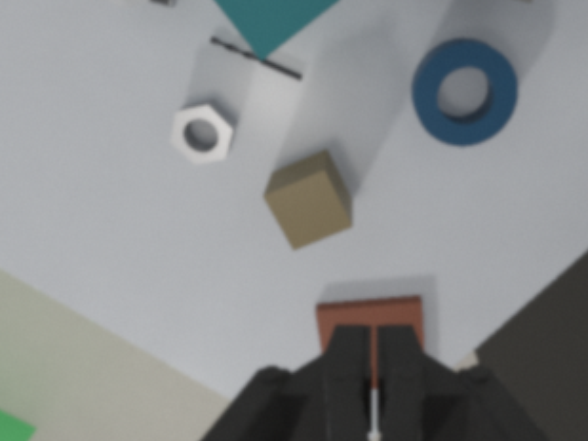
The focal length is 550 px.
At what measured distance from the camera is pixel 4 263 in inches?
15.72

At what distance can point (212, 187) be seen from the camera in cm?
36.0

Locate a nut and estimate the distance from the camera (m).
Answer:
(193, 143), 0.338 m

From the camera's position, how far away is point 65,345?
1.59 metres

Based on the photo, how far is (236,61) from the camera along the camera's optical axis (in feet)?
1.06

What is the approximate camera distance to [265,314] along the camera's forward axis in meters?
0.40

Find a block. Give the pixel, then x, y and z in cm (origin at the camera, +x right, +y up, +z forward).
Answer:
(309, 200), at (1.0, 1.1, 31.5)

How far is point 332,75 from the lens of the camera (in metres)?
0.32

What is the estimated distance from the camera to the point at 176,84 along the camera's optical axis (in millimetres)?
334
